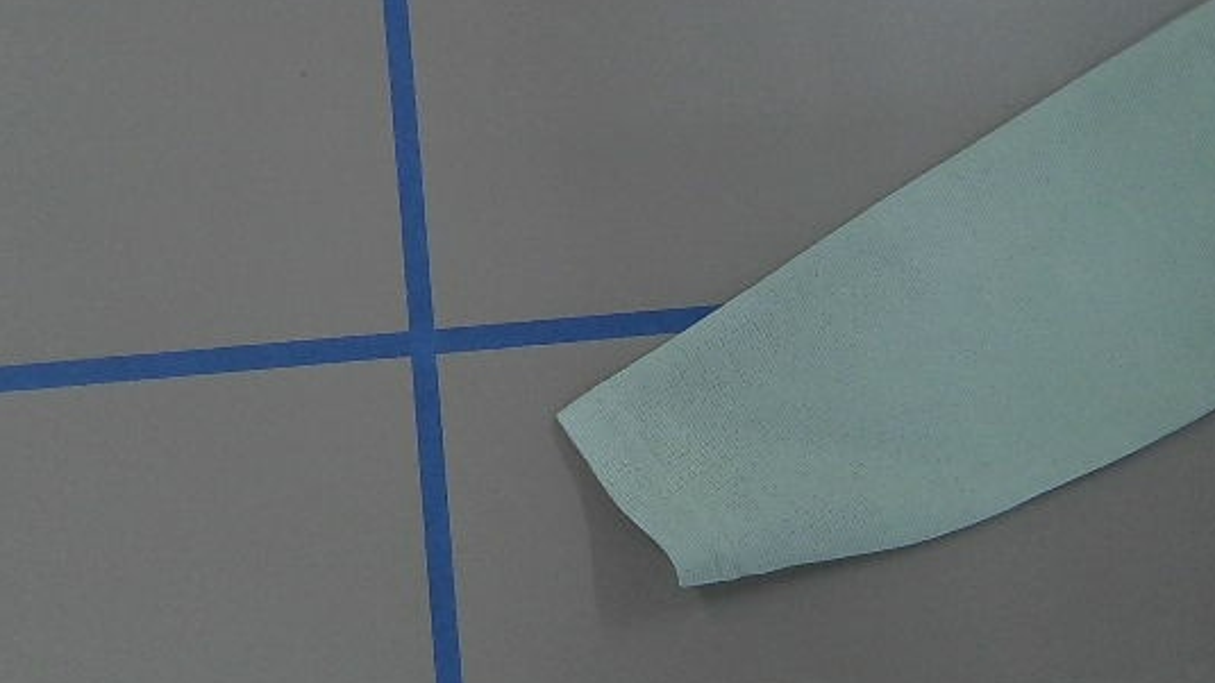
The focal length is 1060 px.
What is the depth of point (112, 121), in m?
0.418
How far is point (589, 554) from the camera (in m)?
0.414
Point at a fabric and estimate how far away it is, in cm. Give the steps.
Location: (1048, 305)
Endpoints: (907, 187), (1083, 473)
Apparent size = √((1083 − 907)² + (473 − 187)²) = 336 px
True size ≈ 13.7 cm
Distance from the camera = focal length × true size / apparent size = 1060 × 13.7 / 336 = 43.2 cm
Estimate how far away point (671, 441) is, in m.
0.416
